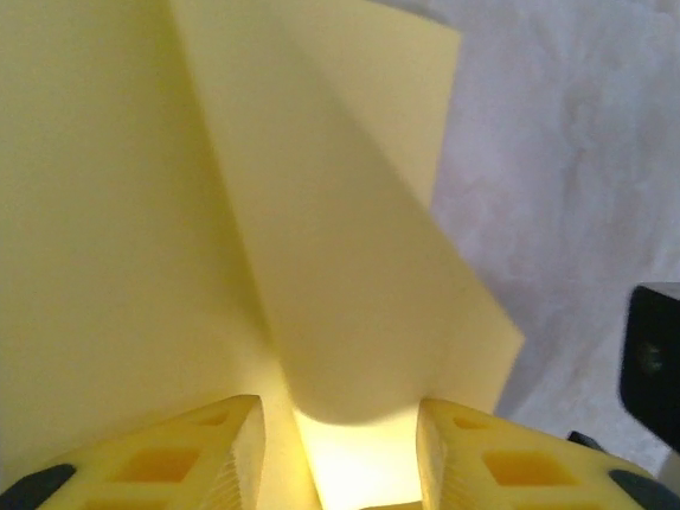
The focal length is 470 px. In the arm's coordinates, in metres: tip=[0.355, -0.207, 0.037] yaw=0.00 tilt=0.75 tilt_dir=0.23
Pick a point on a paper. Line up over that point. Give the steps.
Paper: at (185, 166)
Going straight down, the gripper lands at: (284, 380)
Error right in the picture ~ -0.018 m
Error up in the picture ~ 0.050 m
Picture right, in the arm's axes = (cos(yaw), sin(yaw)) = (cos(0.00), sin(0.00)) = (1.000, 0.000)
Picture up, in the arm's axes = (-sin(yaw), cos(yaw)) = (0.000, 1.000)
Move = error right * picture right + error up * picture up = -0.018 * (1.000, 0.000) + 0.050 * (0.000, 1.000) = (-0.018, 0.050) m
New position = tip + move = (0.355, -0.207) + (-0.018, 0.050) = (0.337, -0.157) m
Length of the move = sqrt((-0.018)**2 + 0.050**2) = 0.053 m
Lined up before the move (within 0.02 m)? 0.053 >= 0.02, so no
